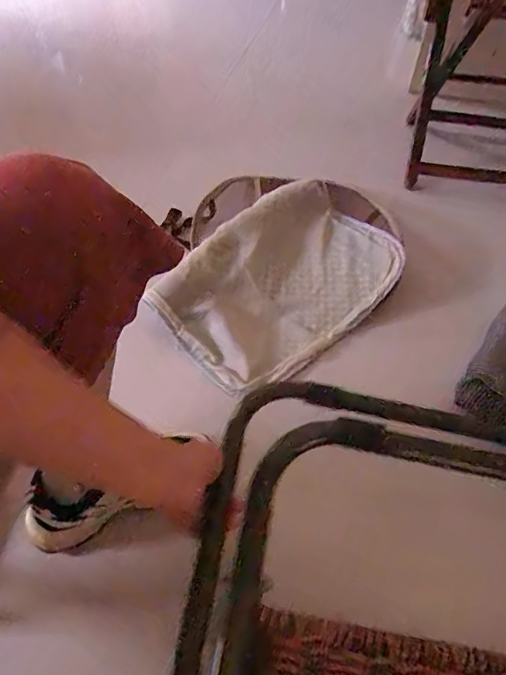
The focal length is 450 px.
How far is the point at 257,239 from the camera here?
32.43 inches

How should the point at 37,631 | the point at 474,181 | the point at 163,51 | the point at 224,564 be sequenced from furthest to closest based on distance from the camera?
the point at 474,181 > the point at 163,51 > the point at 37,631 > the point at 224,564

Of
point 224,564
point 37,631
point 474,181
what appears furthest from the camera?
point 474,181

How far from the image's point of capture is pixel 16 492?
60.1 centimetres

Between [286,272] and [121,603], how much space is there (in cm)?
58.1

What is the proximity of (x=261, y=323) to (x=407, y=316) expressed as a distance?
254 mm

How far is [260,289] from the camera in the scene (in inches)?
33.11

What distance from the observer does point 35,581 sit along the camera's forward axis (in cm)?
57.5

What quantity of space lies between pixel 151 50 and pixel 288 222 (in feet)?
1.225

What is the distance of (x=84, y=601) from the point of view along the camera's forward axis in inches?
22.49

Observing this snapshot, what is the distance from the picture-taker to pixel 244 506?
0.510 m

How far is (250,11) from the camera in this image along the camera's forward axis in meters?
0.542

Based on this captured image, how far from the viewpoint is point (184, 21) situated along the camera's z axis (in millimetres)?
676

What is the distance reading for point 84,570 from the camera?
583 mm

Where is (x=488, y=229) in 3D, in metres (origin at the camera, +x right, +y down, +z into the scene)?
(0.520, -0.238, 1.004)

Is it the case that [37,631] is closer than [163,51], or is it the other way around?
[37,631]

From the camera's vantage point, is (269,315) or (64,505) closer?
(64,505)

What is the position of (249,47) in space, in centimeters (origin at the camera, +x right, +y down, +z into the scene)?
(-0.4, -37.5, 58.9)

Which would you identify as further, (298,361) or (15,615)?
(298,361)

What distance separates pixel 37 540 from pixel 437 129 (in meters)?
1.178

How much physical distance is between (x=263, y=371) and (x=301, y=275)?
0.211 meters

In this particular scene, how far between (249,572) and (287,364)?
34.8 cm

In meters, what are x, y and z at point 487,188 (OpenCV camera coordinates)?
(0.496, -0.315, 0.964)
